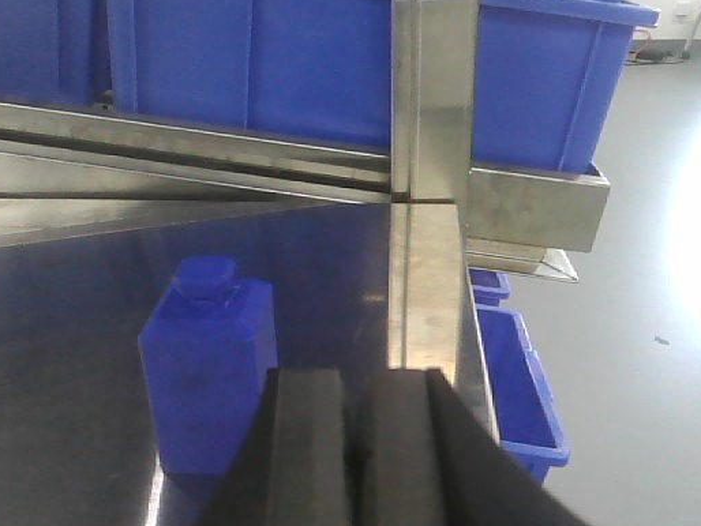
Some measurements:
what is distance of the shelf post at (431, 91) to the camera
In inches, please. 18.7
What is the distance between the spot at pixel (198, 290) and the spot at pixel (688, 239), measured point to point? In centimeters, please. 219.4
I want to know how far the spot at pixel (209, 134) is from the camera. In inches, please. 22.8
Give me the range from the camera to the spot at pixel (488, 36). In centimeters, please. 52.4
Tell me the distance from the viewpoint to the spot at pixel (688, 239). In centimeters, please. 212.9
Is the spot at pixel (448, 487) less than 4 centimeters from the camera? No.
